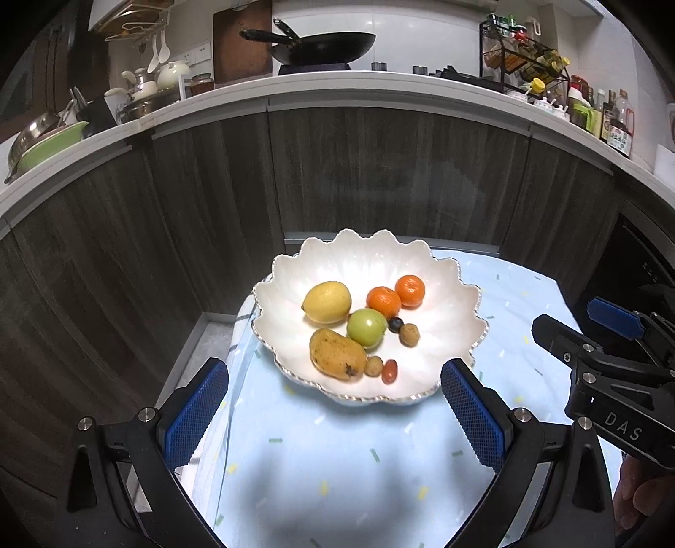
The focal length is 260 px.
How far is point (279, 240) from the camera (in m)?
0.664
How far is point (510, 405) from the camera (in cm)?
23.9
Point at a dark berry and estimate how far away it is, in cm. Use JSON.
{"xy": [395, 324], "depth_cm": 32.8}
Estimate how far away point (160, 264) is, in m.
0.656
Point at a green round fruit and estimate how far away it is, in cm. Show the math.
Location: (366, 326)
Endpoints: (348, 320), (383, 334)
Size in the image = √((383 − 348)² + (334 − 320)²) = 38 px
Actual size ≈ 4.3 cm
Distance = focal length × actual size ÷ size in the image = 260 × 4.3 ÷ 38 = 29.4 cm
